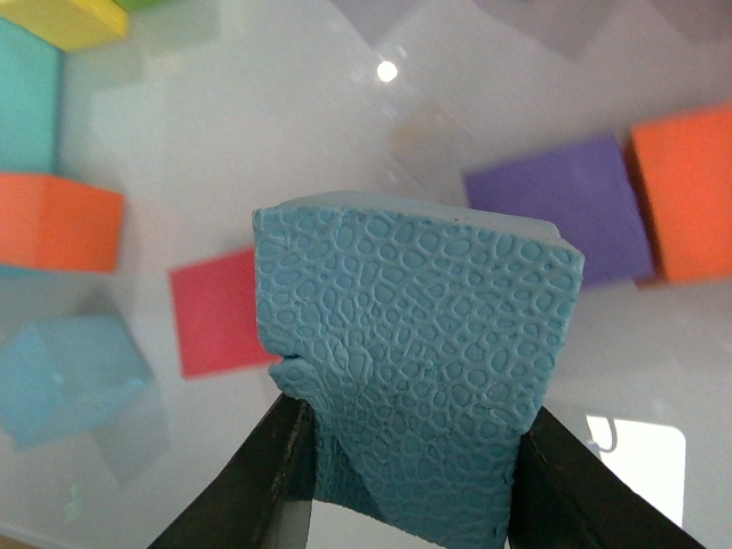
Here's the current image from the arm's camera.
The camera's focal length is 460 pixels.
### From where this photo was taken, how far away is the surface at (403, 132)?
Roughly 26.7cm

### Given the surface at (580, 195) and the surface at (294, 96), return the one farther from the camera.
The surface at (294, 96)

### What's the range from the camera to the surface at (276, 511)?
Roughly 6.2cm

### How far is the surface at (382, 21) from me, looking through this camera?
Roughly 27.8cm

### If you measured straight from the surface at (580, 195) to the surface at (294, 96) with a ruler, what would you get?
Roughly 19.5cm

### How distant is the surface at (403, 132) from the surface at (323, 26)?
Roughly 9.4cm

